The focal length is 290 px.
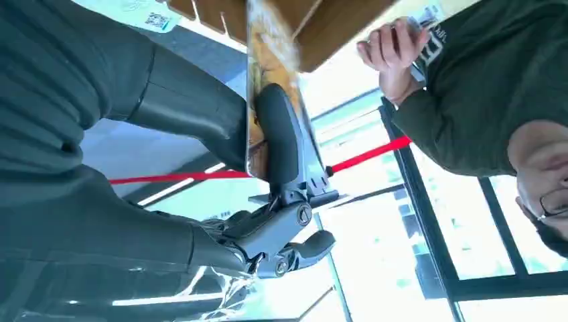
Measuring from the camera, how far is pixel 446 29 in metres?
0.73

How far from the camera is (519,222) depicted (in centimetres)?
247.5

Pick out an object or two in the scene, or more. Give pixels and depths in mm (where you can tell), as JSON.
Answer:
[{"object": "thin card", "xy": [255, 74]}, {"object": "box", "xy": [328, 26], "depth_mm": 248}]

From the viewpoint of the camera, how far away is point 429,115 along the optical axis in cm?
74.5

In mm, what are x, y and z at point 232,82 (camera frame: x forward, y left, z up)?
(2056, 367, 569)

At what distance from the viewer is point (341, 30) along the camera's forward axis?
0.790 feet

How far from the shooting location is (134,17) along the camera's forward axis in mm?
284

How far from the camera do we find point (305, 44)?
265 mm

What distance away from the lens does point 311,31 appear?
0.854 feet

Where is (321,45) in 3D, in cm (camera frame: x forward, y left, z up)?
(25.4, -3.3, 10.3)

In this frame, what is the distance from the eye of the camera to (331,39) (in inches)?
9.76
